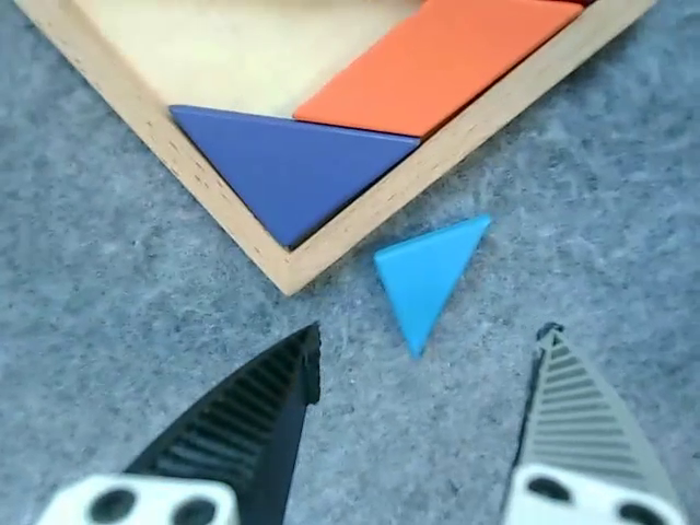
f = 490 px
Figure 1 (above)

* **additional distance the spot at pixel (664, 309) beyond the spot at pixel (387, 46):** 26 mm
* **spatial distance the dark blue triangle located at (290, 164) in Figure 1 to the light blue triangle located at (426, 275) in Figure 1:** 49 mm
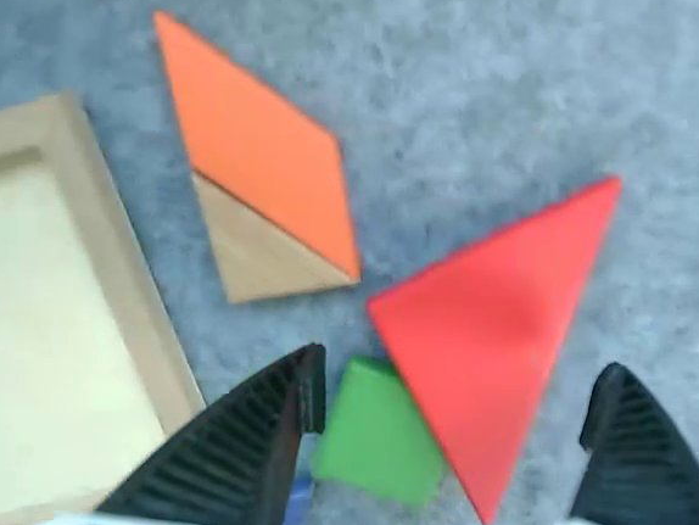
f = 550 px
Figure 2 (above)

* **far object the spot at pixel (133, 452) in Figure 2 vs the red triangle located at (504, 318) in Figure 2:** The spot at pixel (133, 452) in Figure 2
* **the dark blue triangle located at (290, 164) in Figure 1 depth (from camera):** 132 mm
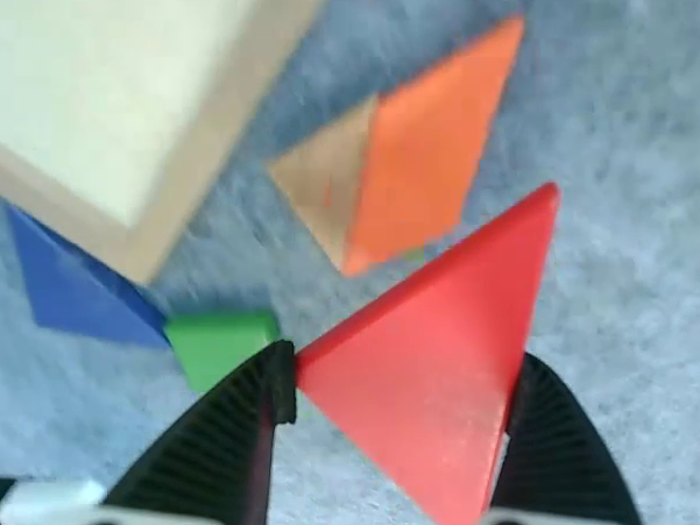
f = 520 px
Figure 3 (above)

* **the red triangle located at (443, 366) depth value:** 109 mm
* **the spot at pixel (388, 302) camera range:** 104 mm
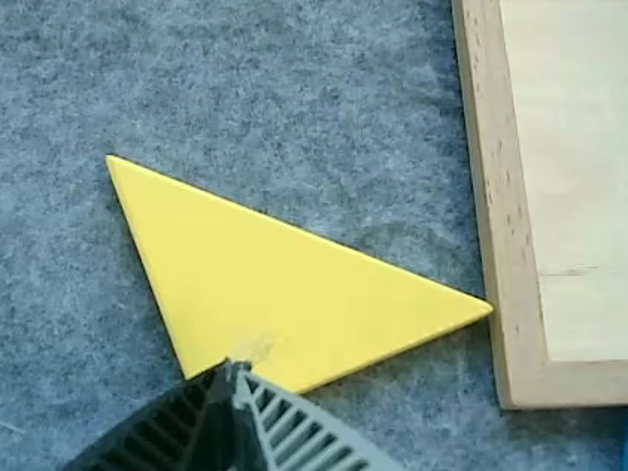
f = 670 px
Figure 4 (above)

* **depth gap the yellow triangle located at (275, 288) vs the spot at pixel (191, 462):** 50 mm
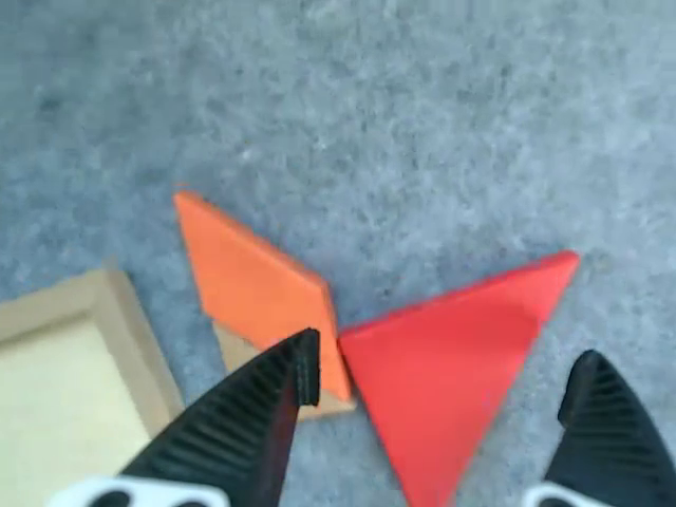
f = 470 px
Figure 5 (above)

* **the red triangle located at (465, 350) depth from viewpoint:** 135 mm
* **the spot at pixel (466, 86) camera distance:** 128 mm
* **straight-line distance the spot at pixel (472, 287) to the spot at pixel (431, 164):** 37 mm
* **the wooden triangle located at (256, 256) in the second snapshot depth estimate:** 138 mm
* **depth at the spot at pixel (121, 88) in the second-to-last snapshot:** 171 mm
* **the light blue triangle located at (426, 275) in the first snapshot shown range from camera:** 140 mm
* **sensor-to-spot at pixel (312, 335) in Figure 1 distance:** 125 mm
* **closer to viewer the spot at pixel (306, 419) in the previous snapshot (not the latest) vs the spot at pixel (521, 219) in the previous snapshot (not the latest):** The spot at pixel (306, 419) in the previous snapshot (not the latest)
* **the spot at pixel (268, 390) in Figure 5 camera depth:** 98 mm
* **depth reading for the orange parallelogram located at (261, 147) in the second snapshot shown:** 130 mm
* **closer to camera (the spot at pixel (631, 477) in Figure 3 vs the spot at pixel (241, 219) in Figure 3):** The spot at pixel (241, 219) in Figure 3
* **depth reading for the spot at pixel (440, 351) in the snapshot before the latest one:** 151 mm
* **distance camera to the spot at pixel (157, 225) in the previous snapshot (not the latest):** 148 mm
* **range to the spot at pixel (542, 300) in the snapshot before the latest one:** 155 mm
